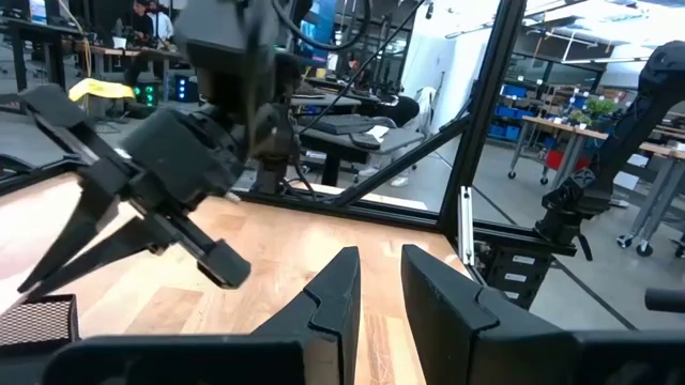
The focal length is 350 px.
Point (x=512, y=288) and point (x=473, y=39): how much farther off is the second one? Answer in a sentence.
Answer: That's about 3.95 meters.
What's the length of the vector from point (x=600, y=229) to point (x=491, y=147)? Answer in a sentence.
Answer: I'd say 2.30 meters.
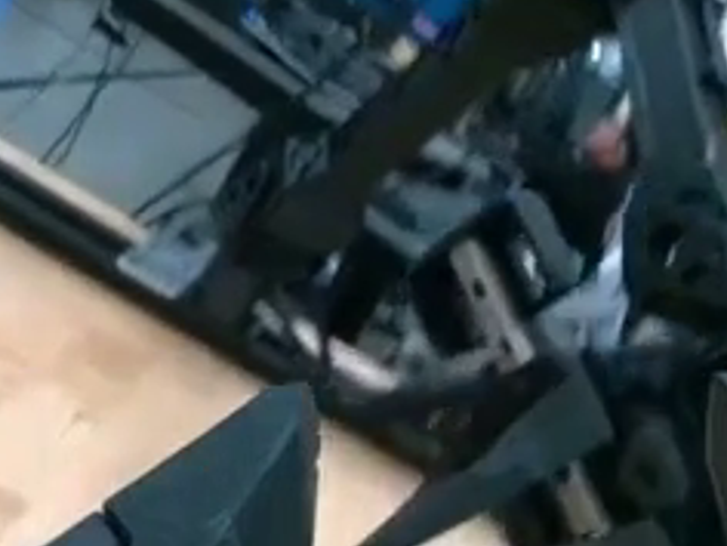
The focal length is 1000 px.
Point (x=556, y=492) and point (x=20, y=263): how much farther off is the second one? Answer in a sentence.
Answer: That's about 0.43 meters.
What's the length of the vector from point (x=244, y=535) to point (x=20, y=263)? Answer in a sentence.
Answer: I'd say 0.67 meters.
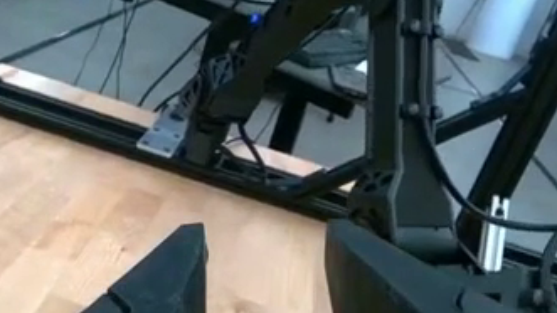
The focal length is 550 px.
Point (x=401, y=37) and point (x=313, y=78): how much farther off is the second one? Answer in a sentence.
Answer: That's about 0.71 meters.
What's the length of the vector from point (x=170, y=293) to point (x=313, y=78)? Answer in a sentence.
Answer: I'd say 1.06 meters.
